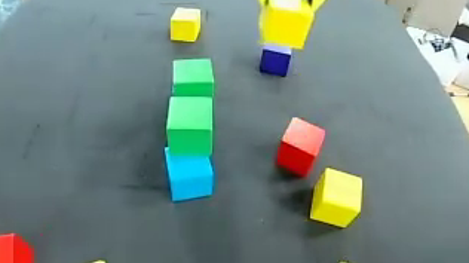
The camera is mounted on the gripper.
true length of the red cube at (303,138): 1.6 inches
